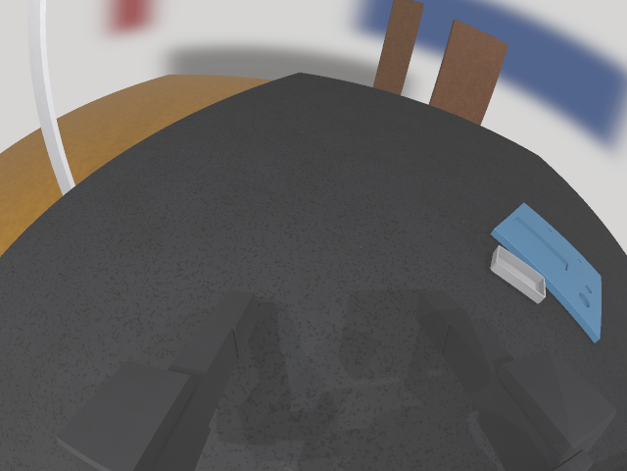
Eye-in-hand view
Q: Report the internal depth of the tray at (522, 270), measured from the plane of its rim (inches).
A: 0.3 inches
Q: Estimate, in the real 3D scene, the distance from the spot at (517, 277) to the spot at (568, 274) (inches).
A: 4.8 inches
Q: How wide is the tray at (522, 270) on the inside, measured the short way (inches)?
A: 1.2 inches
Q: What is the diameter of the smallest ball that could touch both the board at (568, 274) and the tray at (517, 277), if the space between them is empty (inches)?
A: 0.3 inches
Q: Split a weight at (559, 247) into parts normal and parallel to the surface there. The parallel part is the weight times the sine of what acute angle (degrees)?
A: 1 degree
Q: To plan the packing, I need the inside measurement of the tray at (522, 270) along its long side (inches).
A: 2.4 inches
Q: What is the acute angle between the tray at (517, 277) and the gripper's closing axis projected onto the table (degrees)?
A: 38 degrees
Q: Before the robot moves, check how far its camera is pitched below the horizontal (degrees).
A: 42 degrees
